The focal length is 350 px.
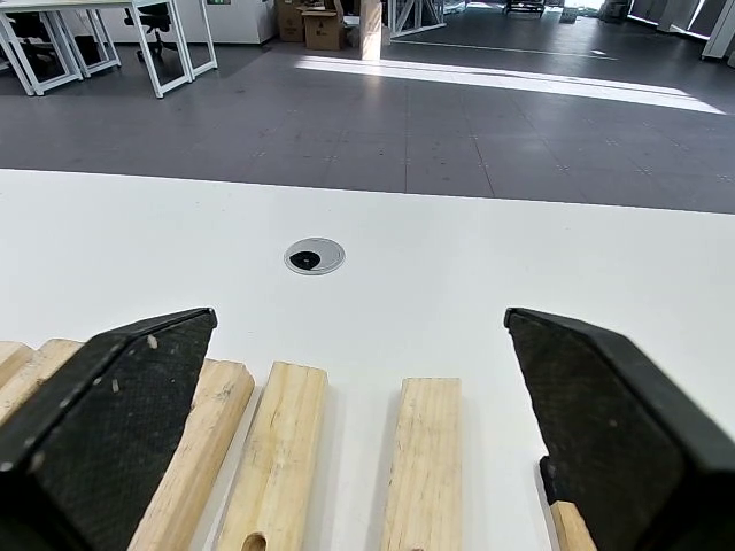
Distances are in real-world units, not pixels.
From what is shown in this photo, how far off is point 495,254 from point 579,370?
0.29 metres

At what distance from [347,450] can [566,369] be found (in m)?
0.17

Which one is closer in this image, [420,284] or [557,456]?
[557,456]

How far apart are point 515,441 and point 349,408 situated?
4.08 inches

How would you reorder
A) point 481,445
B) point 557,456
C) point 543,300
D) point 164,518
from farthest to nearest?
point 543,300 > point 481,445 > point 164,518 > point 557,456

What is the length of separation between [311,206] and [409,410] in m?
0.28

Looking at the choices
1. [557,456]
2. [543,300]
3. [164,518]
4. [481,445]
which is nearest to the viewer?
[557,456]

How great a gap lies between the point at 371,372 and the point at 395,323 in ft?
0.17

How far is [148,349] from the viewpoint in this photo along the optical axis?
7.1cm

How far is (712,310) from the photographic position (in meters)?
0.29

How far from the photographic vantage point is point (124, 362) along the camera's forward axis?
0.06 meters

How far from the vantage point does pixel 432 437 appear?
192 mm

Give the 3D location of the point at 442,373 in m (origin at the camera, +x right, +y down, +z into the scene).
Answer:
(0.056, 0.054, 0.247)

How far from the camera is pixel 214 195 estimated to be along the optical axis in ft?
1.38

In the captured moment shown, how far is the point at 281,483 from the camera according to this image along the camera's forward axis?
0.17 metres

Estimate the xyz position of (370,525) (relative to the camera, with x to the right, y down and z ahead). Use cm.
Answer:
(0.4, 11.9, 18.2)

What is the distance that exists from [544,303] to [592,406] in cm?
25.9

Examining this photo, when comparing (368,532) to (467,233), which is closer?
(368,532)

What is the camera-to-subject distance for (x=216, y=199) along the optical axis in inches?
16.27

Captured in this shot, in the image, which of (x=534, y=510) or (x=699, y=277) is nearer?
(x=534, y=510)

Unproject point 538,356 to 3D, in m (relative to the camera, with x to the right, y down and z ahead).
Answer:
(0.041, 0.014, 0.083)

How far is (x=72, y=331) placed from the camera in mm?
272

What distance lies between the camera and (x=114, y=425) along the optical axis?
0.198ft
